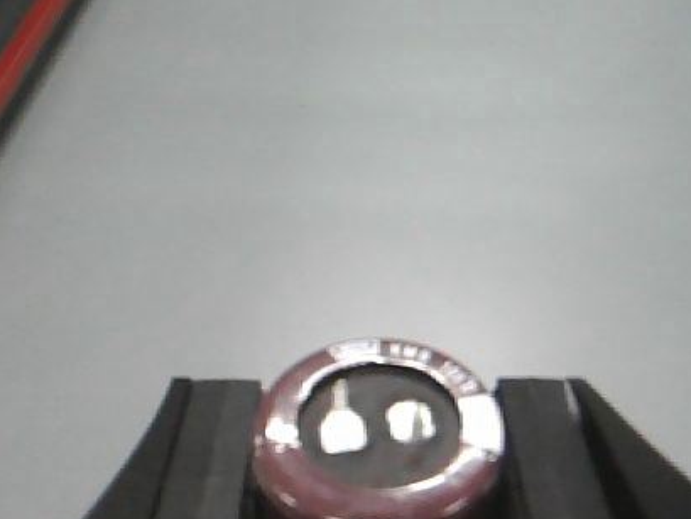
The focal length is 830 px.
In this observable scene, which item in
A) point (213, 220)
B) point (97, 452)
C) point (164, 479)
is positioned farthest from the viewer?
point (213, 220)

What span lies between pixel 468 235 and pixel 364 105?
425 millimetres

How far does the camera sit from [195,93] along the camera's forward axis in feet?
6.008

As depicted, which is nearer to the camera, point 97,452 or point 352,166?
point 97,452

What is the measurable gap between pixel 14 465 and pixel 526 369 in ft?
2.600

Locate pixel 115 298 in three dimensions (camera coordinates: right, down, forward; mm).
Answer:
(-398, 66, 1477)

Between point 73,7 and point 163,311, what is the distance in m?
0.992

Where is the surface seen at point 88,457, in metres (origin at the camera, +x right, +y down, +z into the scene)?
(-0.382, 0.294, 1.289)

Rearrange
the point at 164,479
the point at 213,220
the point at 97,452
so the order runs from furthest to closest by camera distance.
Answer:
the point at 213,220 → the point at 97,452 → the point at 164,479

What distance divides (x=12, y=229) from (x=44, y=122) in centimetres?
30.1

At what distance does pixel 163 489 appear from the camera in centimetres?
10.6

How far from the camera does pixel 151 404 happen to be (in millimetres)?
1337

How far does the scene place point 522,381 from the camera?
4.90 inches

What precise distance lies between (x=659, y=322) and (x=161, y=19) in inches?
52.76

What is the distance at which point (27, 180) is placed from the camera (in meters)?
1.680

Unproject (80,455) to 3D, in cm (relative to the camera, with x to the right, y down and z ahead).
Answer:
(-39.5, 29.2, 129.1)

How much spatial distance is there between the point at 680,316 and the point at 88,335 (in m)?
0.990

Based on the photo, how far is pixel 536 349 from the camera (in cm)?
137.1

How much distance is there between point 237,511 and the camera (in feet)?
0.338

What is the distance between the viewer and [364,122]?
1.747m

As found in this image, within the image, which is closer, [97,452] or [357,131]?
[97,452]

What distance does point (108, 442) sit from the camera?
4.264 feet
